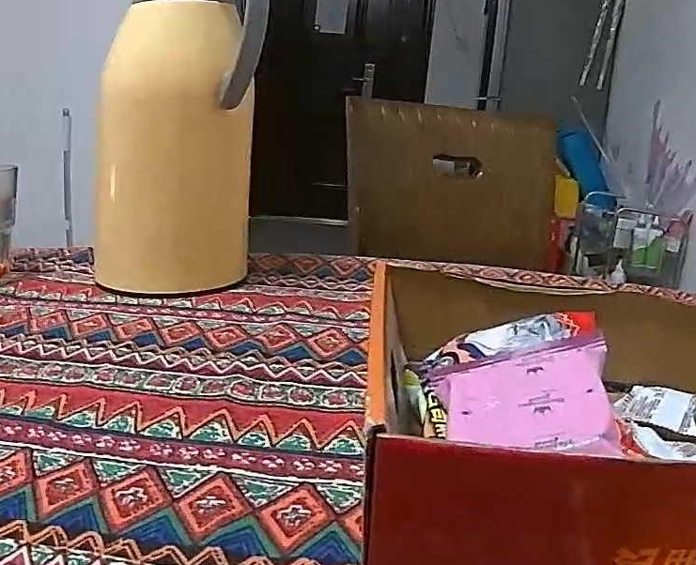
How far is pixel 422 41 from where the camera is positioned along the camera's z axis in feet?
15.06

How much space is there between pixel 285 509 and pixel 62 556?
9.6cm

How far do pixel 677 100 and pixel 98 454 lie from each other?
2335 mm

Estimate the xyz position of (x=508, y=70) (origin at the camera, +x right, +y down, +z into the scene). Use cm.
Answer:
(67.0, -94.2, 292.2)

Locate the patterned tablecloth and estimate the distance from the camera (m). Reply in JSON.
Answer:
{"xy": [105, 426], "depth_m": 0.346}

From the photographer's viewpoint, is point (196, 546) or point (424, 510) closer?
point (424, 510)

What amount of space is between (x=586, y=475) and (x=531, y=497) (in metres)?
0.02

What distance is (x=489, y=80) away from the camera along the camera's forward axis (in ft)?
9.80

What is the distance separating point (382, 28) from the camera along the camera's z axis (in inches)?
180.66

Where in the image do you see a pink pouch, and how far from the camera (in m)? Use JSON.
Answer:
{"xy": [528, 398], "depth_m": 0.256}

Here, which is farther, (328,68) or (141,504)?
(328,68)

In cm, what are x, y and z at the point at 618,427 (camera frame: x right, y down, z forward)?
(10.2, 5.3, 24.7)

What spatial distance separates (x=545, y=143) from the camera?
1.25m

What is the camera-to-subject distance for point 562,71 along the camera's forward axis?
291.4cm

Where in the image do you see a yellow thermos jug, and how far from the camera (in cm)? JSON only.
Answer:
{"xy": [176, 126], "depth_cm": 53.8}

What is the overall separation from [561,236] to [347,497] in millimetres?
1939

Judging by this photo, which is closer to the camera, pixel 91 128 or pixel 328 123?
pixel 91 128

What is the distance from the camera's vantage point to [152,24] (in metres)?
0.53

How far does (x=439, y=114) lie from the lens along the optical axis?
1.22 m

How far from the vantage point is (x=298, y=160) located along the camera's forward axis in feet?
15.84
